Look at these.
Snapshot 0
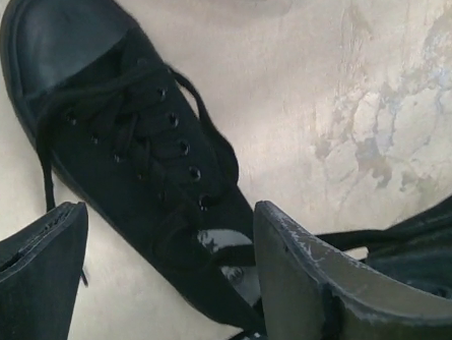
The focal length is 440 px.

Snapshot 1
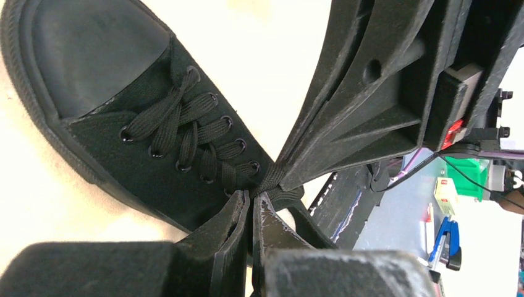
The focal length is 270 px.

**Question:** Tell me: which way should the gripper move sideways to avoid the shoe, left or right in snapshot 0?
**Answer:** Right.

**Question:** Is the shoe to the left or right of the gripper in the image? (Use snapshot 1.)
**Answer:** Left.

